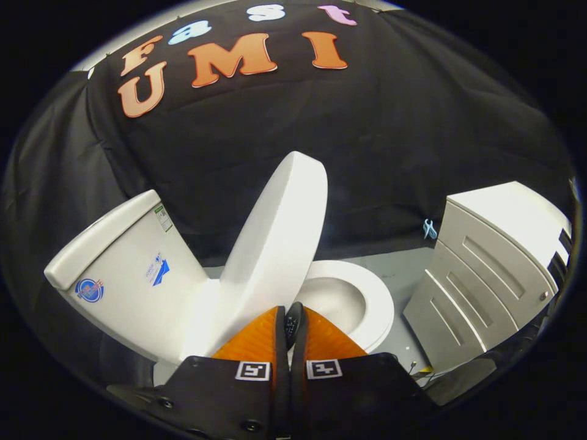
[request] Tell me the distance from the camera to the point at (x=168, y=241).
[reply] 0.432 meters
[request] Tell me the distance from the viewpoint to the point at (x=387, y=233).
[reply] 1.134 meters
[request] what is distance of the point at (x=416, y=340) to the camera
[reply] 0.552 meters
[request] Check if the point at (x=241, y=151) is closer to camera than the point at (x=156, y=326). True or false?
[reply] False
